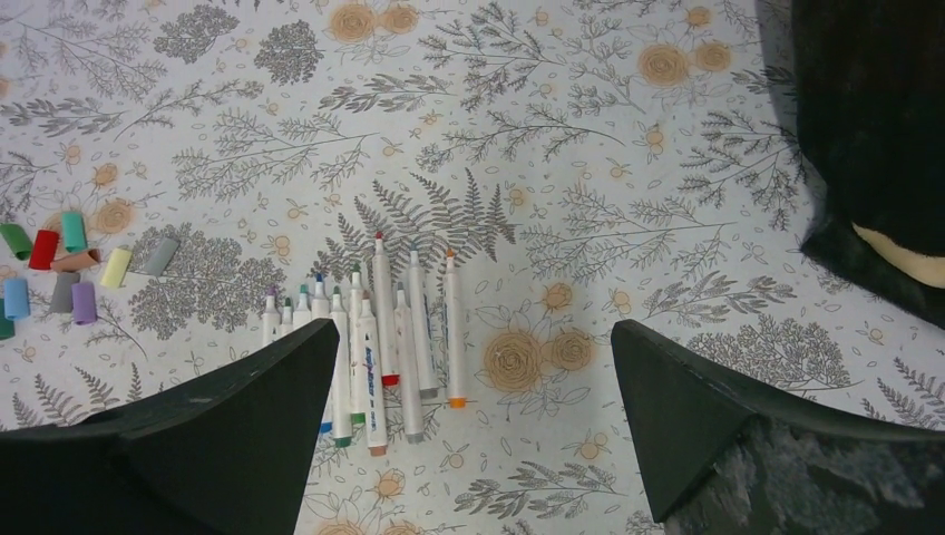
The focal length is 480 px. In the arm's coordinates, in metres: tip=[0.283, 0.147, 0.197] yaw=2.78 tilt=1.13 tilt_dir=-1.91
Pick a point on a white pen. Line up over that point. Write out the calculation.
White pen: at (454, 305)
Where the gripper would land: (494, 368)
Gap right in the picture ≈ -0.027 m
Gap up in the picture ≈ 0.042 m
Picture right, in the arm's axes = (cos(yaw), sin(yaw)) = (cos(2.78), sin(2.78)) = (-0.935, 0.354)
Picture up, in the arm's axes = (-sin(yaw), cos(yaw)) = (-0.354, -0.935)
Move = gap right · picture right + gap up · picture up = -0.027 · (-0.935, 0.354) + 0.042 · (-0.354, -0.935) = (0.010, -0.049) m
Goal = tip + move = (0.283, 0.147) + (0.010, -0.049) = (0.293, 0.098) m
Length of the move = √(0.010² + (-0.049)²) = 0.050 m
Already lined up (within 0.02 m)? 0.050 ≥ 0.02, so no
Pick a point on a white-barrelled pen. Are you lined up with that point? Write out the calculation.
White-barrelled pen: at (411, 406)
Where the gripper would land: (494, 368)
Gap right in the picture ≈ -0.055 m
Gap up in the picture ≈ -0.026 m
Picture right, in the arm's axes = (cos(yaw), sin(yaw)) = (cos(2.78), sin(2.78)) = (-0.935, 0.354)
Picture up, in the arm's axes = (-sin(yaw), cos(yaw)) = (-0.354, -0.935)
Move = gap right · picture right + gap up · picture up = -0.055 · (-0.935, 0.354) + (-0.026) · (-0.354, -0.935) = (0.061, 0.005) m
Goal = tip + move = (0.283, 0.147) + (0.061, 0.005) = (0.344, 0.152) m
Length of the move = √(0.061² + 0.005²) = 0.061 m
Lined up (within 0.02 m)? 0.061 ≥ 0.02, so no
